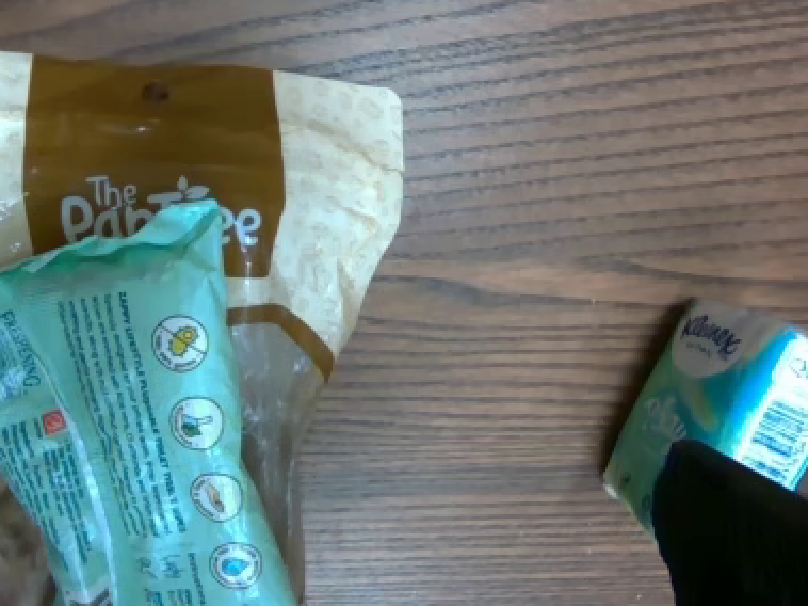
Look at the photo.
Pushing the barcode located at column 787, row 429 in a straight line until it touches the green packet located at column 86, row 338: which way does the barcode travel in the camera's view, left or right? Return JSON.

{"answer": "left"}

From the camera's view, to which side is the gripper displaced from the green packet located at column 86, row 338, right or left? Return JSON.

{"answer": "right"}

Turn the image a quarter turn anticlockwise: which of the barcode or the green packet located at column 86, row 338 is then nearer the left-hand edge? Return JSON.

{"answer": "the green packet"}

